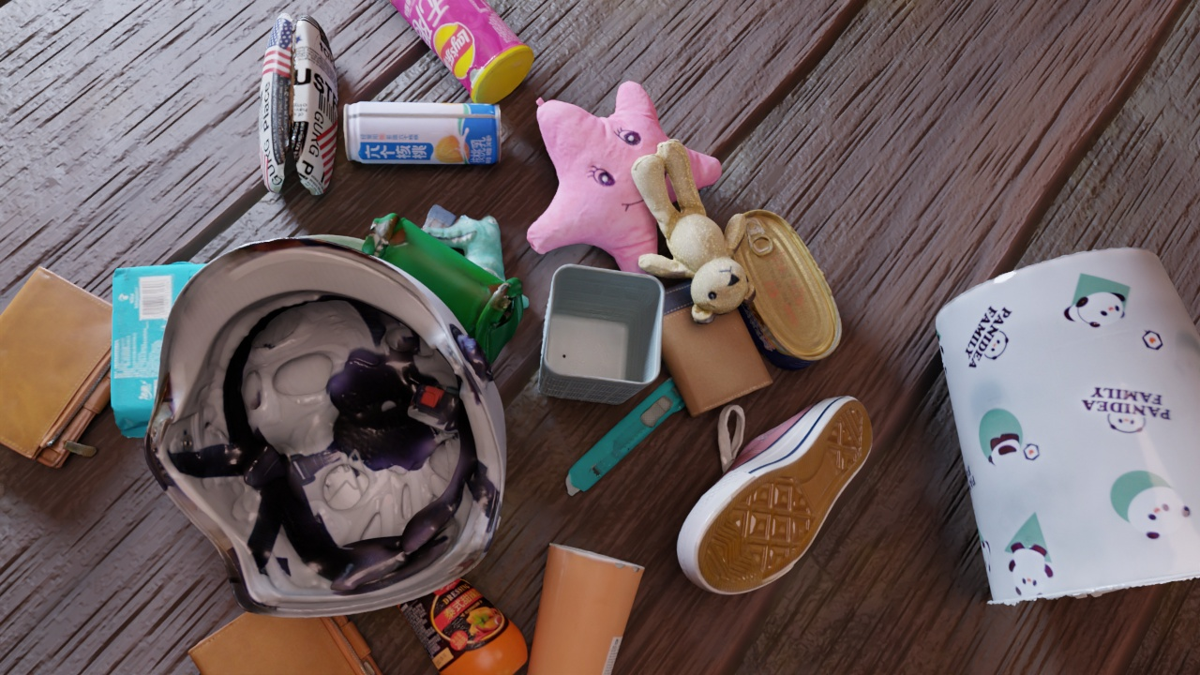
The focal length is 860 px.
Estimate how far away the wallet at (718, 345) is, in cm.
76.5
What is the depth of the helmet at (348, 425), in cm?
60.6
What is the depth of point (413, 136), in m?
0.741
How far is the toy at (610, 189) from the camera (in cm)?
77.1
